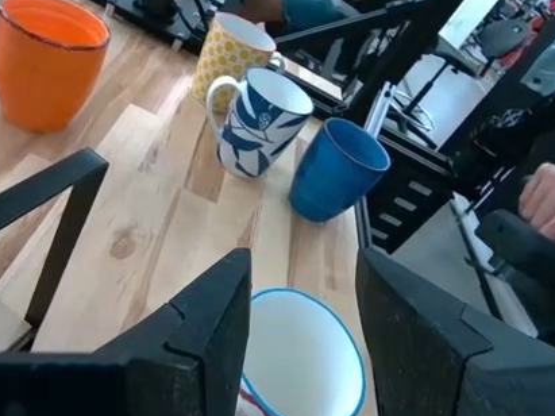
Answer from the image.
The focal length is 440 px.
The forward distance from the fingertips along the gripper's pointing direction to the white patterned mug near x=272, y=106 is 14.0 in.
